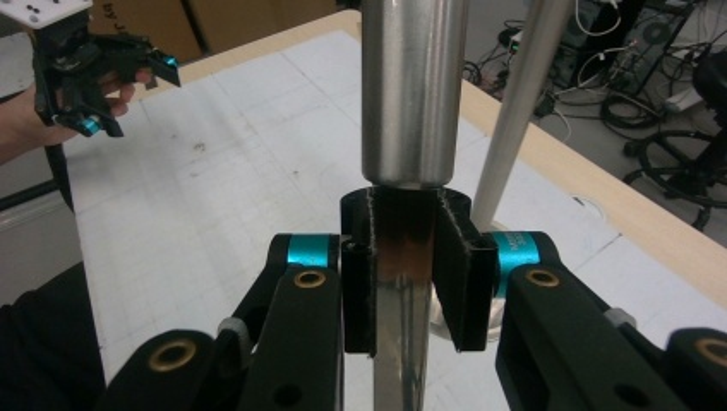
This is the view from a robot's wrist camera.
**quick q: the ladle near [414, 84] farther from cam than the spot at [215, 156]?**
No

**How far does the ladle near [414, 84] sit from the spot at [705, 293]?**
17.9 inches

**Which is closer to where the photo was taken from, the spot at [705, 293] or the spot at [630, 220]?**
The spot at [705, 293]

**I'd like to know which is nearer the camera: the spot at [415, 283] or the spot at [206, 257].**
The spot at [415, 283]

**which is deeper the spot at [436, 245] or the spot at [659, 110]**
The spot at [659, 110]

